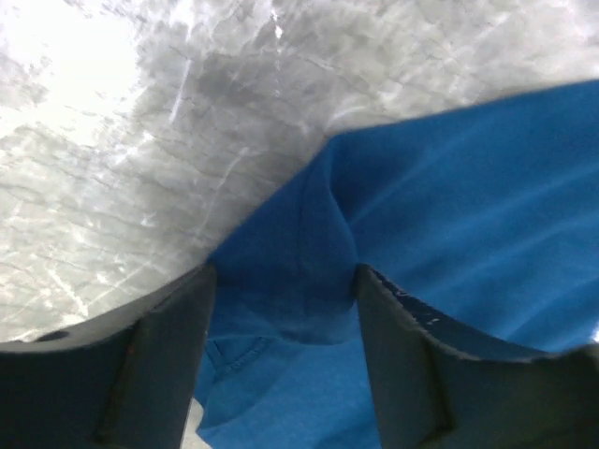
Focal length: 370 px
(1) Guess how far the surface at 125,396 is from the lens. Roughly is fine.
Solution: Looks like 8 cm.
(2) Not the pixel distance, the real one: how far is the surface at 103,64 from the surface at 417,122? Roughly is fine.
Solution: It comes to 10 cm.
(3) i need the depth for the surface at 103,64
Roughly is fine.
Solution: That's 11 cm.
(4) How far does the surface at 541,43 lie from the point of view of this shot? Roughly is fine.
Solution: That's 12 cm.
